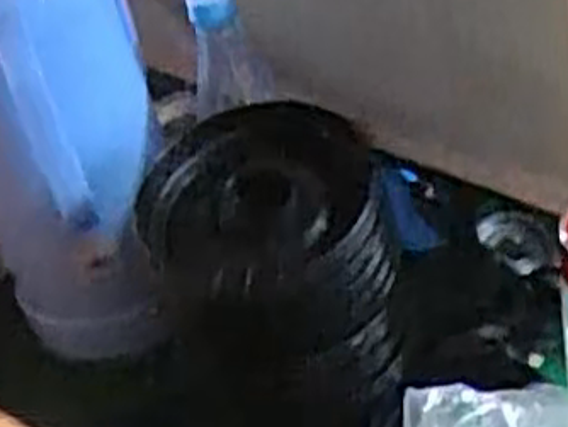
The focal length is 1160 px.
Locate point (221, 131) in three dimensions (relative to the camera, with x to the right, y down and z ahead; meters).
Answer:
(-0.037, -0.049, 0.706)

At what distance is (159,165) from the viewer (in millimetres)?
715

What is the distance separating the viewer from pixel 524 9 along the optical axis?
89.4 centimetres

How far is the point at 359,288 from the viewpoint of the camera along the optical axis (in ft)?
2.23

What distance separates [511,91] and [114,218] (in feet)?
1.39

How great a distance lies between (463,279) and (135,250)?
9.29 inches

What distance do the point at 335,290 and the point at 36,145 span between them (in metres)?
0.20

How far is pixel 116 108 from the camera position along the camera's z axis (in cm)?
73.1

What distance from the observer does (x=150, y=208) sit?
0.72 m

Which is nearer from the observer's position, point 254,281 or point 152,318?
point 254,281

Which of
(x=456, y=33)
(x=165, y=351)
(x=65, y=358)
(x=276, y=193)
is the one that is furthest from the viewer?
(x=456, y=33)

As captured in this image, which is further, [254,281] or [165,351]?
[165,351]

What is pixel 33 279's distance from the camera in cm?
82.6

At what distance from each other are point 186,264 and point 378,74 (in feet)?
1.27

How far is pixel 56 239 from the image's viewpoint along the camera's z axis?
77.8cm

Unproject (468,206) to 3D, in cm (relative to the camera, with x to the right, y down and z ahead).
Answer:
(13.4, -0.4, 83.9)

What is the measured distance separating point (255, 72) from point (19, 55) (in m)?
0.16

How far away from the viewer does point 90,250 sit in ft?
2.52

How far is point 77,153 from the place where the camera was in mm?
733

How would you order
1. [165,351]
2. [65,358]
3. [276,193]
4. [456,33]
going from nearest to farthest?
[276,193] < [165,351] < [65,358] < [456,33]

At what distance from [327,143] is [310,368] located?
14.0 centimetres

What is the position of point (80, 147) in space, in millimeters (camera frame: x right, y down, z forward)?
(-124, -42, 736)
